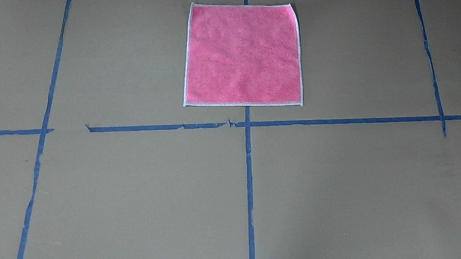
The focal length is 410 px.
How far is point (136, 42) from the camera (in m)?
0.898
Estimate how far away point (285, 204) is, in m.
0.779
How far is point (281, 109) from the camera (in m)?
0.849
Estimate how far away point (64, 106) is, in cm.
83.7
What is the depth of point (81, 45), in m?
0.888
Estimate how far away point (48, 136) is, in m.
0.810
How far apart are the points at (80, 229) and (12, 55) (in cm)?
40.2
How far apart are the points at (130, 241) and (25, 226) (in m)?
0.191
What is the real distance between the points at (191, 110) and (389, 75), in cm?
42.6
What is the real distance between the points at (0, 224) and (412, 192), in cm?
75.5
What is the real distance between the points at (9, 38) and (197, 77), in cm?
41.5
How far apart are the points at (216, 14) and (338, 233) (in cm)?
52.2
